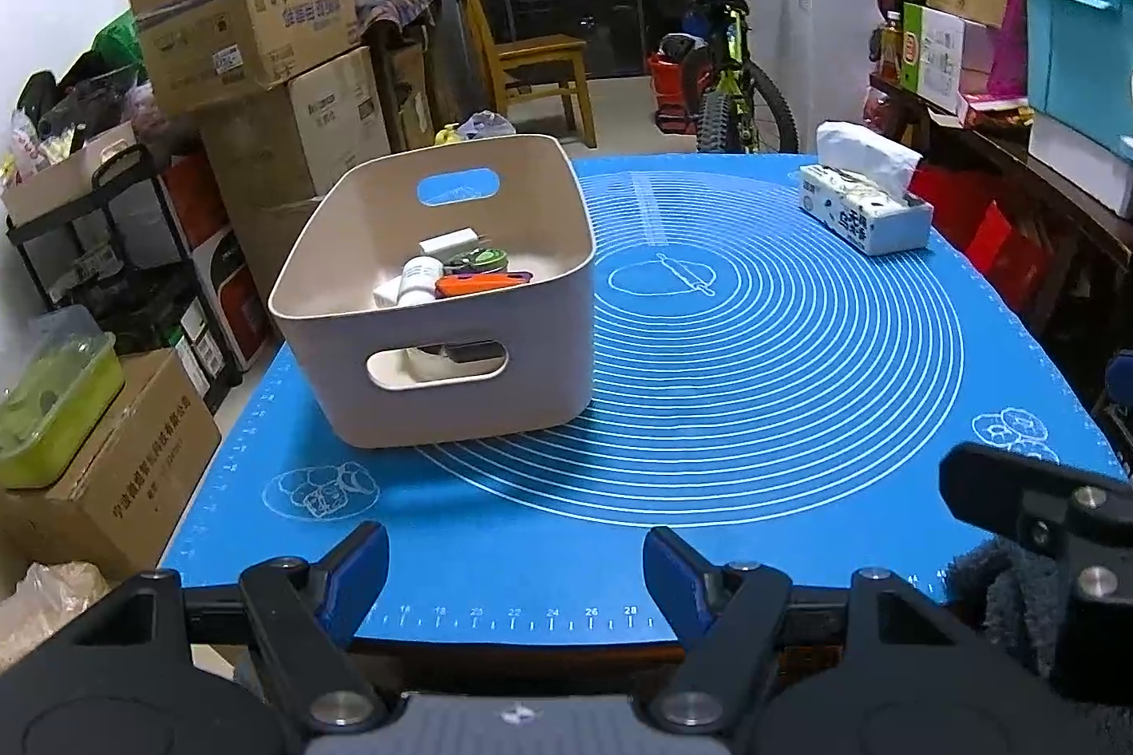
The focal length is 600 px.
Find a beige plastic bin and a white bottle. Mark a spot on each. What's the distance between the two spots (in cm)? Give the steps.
Beige plastic bin: at (326, 286), depth: about 44.3 cm
White bottle: at (415, 282), depth: about 45.1 cm
Difference across the image: about 7.0 cm
Depth difference = 45.1 - 44.3 = 0.8 cm
Straight-line distance = sqrt(difference across the image^2 + depth difference^2) = sqrt(7.0^2 + 0.8^2) = 7.0 cm
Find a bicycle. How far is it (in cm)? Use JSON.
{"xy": [726, 71], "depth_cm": 110.0}
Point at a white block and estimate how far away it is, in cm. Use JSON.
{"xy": [448, 241], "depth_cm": 53.0}
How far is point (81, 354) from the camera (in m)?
0.872
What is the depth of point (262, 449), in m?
0.419
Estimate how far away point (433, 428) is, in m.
0.379
